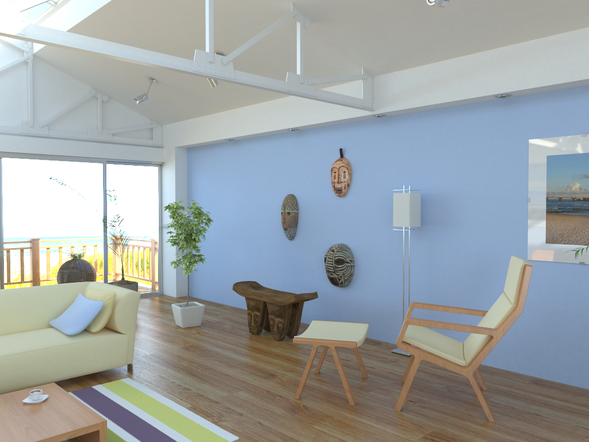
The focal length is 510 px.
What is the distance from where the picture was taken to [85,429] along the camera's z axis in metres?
2.60

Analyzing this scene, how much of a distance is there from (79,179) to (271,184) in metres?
2.70

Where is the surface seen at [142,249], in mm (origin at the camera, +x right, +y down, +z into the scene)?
(-2247, 422, 7564)

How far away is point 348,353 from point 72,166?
4.50 m

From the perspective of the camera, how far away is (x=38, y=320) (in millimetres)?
4184

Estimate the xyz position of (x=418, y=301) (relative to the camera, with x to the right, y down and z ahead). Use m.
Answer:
(1.15, 0.74, 4.73)

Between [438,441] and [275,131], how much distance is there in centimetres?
393

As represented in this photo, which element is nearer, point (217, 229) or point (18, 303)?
point (18, 303)

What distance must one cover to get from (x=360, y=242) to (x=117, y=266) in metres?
3.86

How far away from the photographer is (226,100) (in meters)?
6.19

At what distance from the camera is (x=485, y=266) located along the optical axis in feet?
14.0

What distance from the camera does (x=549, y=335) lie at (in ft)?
12.8

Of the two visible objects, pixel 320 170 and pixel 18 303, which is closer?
pixel 18 303

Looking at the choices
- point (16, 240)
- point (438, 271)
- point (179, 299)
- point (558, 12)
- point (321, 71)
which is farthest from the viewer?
point (179, 299)

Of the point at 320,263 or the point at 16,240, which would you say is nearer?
the point at 320,263

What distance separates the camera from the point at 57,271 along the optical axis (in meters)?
6.68

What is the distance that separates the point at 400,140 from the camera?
4.84 metres

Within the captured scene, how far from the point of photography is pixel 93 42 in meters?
2.98

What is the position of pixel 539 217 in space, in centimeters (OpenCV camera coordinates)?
(188, -2, 392)

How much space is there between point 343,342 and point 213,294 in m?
3.99

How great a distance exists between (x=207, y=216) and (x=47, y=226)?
2387 mm

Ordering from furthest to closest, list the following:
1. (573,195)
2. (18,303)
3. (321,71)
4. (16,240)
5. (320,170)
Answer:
(16,240) → (320,170) → (321,71) → (18,303) → (573,195)

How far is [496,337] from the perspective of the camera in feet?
10.3
